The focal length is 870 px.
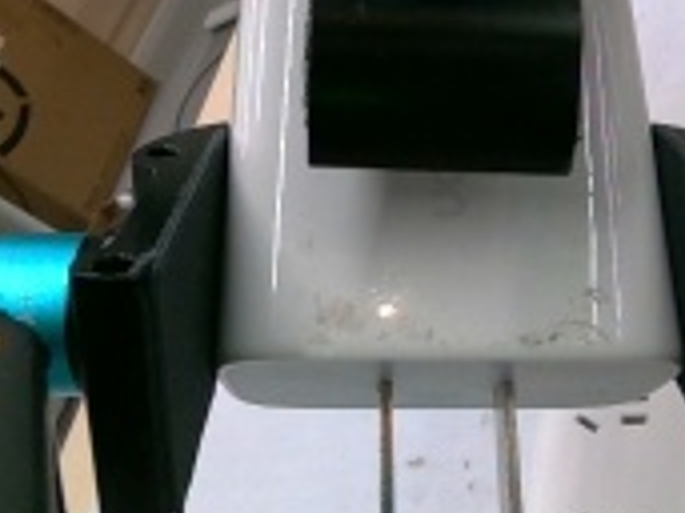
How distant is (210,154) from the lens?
9.7cm

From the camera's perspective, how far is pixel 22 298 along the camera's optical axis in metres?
0.084

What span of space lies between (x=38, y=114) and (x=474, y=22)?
125.50 inches

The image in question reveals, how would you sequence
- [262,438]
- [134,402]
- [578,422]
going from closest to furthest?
1. [134,402]
2. [578,422]
3. [262,438]

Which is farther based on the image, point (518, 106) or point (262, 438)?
point (262, 438)

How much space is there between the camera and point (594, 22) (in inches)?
4.16

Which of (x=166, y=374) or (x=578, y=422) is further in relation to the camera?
(x=578, y=422)

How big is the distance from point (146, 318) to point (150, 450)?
1.4cm

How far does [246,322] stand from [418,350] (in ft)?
0.059

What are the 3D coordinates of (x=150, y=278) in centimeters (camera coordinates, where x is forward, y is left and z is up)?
(7.4, 1.6, -0.2)

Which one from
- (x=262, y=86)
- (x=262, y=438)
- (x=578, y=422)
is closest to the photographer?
(x=262, y=86)

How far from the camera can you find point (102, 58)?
10.712ft

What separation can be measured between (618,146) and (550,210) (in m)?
0.012

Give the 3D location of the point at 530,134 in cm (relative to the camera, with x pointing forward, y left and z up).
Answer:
(8.7, -1.9, 1.2)

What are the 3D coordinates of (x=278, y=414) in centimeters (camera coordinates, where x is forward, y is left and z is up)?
(40.4, 2.9, -7.1)

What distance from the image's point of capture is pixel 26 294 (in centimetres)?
8.4

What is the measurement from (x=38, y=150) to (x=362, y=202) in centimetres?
313.9

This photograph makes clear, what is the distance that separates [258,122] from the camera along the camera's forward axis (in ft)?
0.326

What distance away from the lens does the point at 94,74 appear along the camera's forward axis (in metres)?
3.229

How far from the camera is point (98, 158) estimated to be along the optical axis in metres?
3.187

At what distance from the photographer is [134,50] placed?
3.435m
